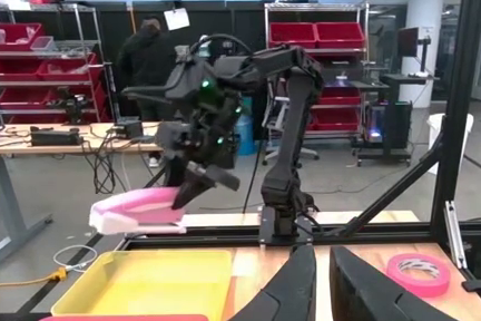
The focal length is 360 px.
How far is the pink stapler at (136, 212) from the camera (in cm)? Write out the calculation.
True size ≈ 6.4 cm
Edge pixels: (136, 190), (137, 232)
Apparent size = √((137 - 136)² + (232 - 190)²) = 42 px
Depth = focal length × true size / apparent size = 360 × 6.4 / 42 = 54.9 cm
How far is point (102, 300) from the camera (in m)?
0.658
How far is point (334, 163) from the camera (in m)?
4.042
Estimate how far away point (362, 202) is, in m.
3.075
